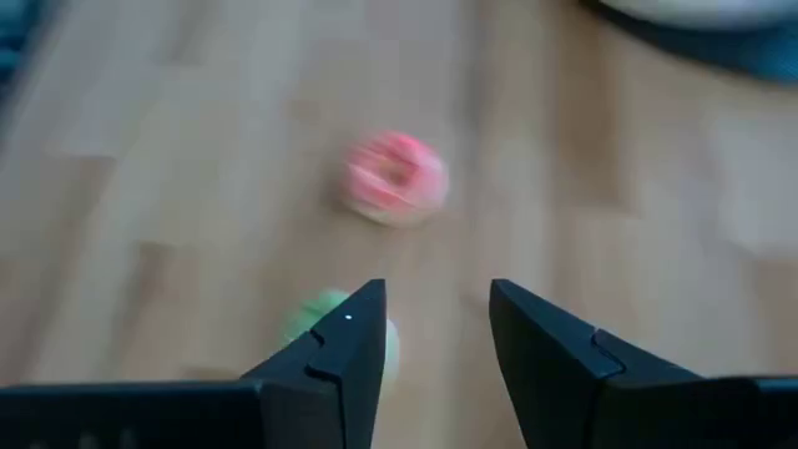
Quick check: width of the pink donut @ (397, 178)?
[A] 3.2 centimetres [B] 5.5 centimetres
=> B
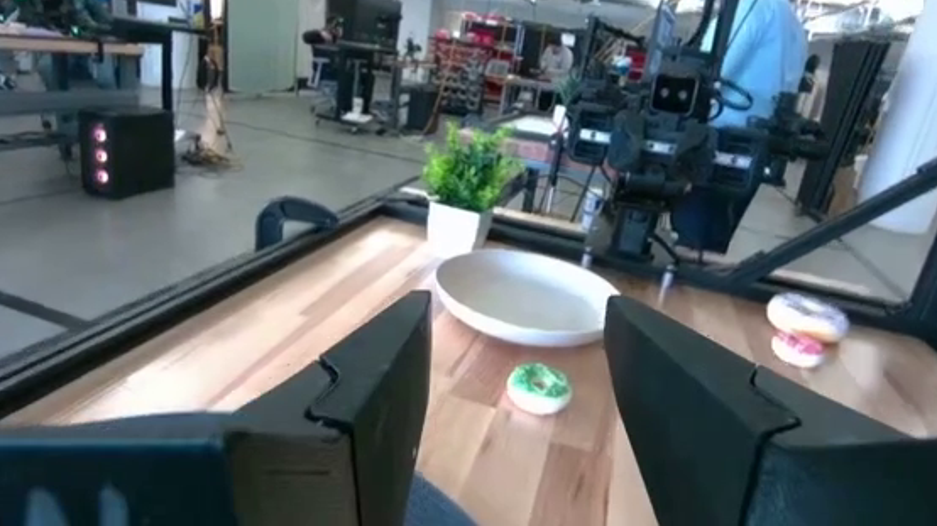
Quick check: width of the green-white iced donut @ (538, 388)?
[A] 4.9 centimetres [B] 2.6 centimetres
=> A
